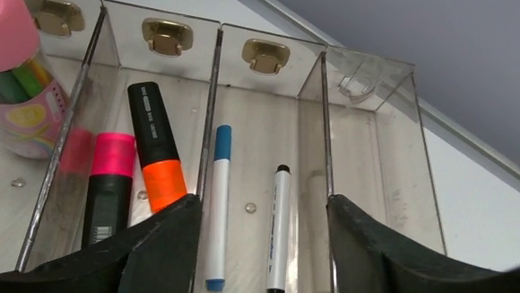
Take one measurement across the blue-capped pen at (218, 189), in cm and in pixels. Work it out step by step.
Real size ≈ 12.0 cm
Opposite edges: (214, 291), (222, 125)
Size in the image = √((222 − 214)² + (291 − 125)²) = 166 px
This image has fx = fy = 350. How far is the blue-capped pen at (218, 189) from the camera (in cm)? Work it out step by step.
Distance = focal length × real size / size in the image = 350 × 12.0 / 166 = 25.3 cm
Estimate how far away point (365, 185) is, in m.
0.295
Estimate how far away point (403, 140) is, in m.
0.289
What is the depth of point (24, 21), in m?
0.157
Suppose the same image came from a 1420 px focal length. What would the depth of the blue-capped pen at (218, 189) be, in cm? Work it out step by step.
Distance = focal length × real size / size in the image = 1420 × 12.0 / 166 = 102.7 cm
